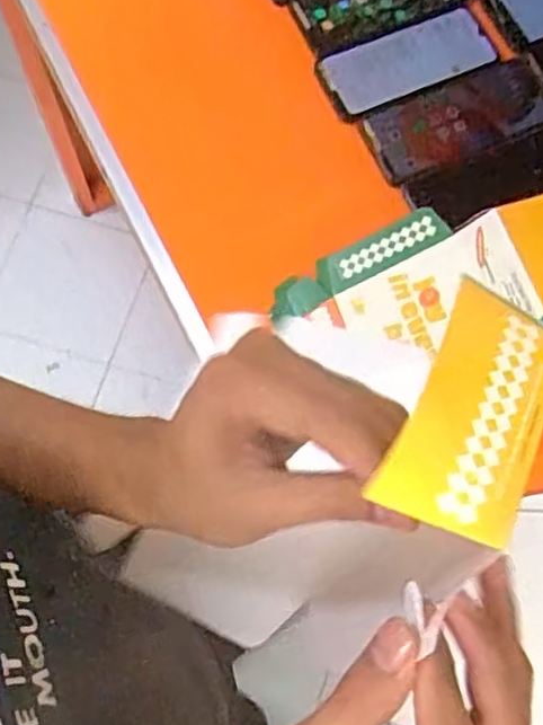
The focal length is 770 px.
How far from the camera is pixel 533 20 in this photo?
0.83 metres

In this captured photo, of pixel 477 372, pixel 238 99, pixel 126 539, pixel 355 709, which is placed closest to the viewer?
pixel 355 709

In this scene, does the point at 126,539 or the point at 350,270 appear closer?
the point at 126,539

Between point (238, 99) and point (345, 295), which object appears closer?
point (345, 295)

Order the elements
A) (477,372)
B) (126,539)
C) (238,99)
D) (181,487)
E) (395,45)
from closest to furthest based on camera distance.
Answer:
(477,372), (181,487), (126,539), (395,45), (238,99)

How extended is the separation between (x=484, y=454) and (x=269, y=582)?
15.1 centimetres

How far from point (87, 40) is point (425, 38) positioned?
699 mm

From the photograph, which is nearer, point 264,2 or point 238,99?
point 264,2

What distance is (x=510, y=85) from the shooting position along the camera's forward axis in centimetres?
76.2

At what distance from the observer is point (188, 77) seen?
4.323 feet

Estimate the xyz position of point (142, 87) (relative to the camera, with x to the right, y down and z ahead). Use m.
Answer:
(-0.216, -0.453, 1.329)

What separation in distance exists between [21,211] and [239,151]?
637 millimetres

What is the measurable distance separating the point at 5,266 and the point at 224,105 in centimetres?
76.9

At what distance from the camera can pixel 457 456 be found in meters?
0.25

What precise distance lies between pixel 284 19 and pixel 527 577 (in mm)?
984

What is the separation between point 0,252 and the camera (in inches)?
71.98

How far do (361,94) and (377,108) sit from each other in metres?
0.03

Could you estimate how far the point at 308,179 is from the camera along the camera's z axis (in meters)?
1.44

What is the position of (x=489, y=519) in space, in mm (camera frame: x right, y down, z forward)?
(70, 51, 246)

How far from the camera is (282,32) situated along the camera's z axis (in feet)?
4.16

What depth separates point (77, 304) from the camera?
1.84 meters

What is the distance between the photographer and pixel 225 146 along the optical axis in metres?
1.41

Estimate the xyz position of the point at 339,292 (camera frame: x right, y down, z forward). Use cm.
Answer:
(5.7, -5.7, 65.8)
